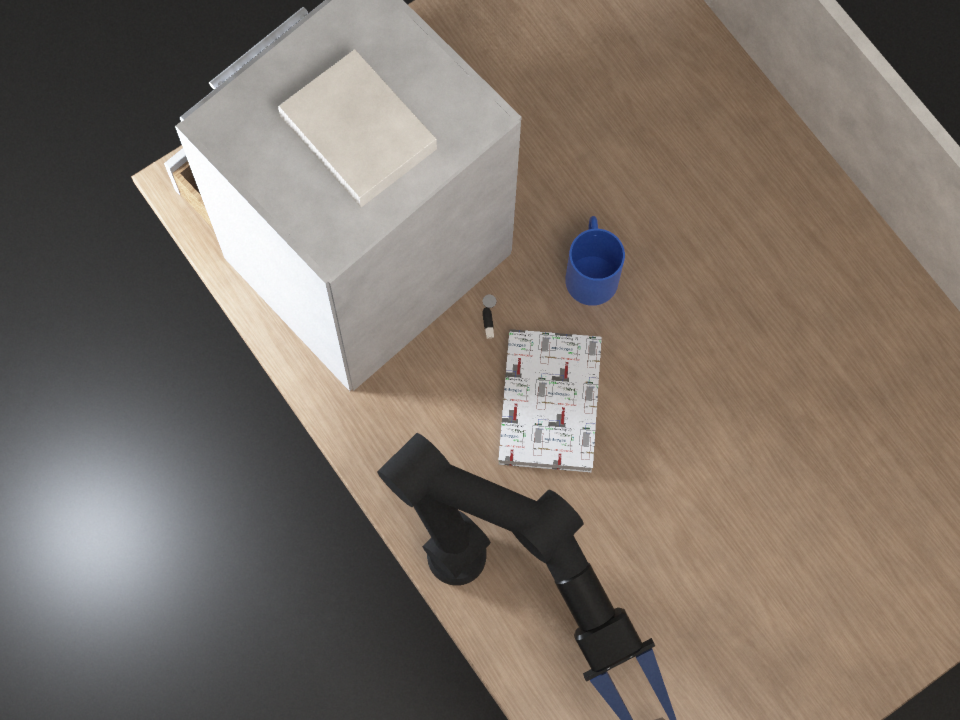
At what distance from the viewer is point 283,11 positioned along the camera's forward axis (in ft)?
11.487

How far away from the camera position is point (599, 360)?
2636 mm

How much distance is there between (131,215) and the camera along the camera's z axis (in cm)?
337.2

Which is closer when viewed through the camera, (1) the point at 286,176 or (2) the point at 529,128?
(1) the point at 286,176

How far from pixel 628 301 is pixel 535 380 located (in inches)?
7.87

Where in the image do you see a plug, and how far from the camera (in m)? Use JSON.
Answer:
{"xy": [488, 323], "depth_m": 2.668}

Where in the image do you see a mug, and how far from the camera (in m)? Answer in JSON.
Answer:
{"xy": [594, 265], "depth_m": 2.707}

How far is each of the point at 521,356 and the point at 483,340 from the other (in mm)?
72

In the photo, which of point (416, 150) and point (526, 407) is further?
point (526, 407)

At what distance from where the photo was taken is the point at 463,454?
8.605 ft

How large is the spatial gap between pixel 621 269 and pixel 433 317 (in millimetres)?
294

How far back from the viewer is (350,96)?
2.225m

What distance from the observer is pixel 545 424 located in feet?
8.553

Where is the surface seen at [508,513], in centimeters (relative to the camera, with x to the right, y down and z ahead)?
(3.7, 19.9, 228.4)

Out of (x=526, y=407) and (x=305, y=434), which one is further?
(x=305, y=434)

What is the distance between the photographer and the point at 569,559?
2306mm

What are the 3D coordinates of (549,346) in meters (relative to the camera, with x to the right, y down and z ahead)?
(0.104, -0.020, 2.642)

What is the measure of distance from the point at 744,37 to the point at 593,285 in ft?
1.672

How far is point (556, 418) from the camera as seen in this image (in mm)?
2610
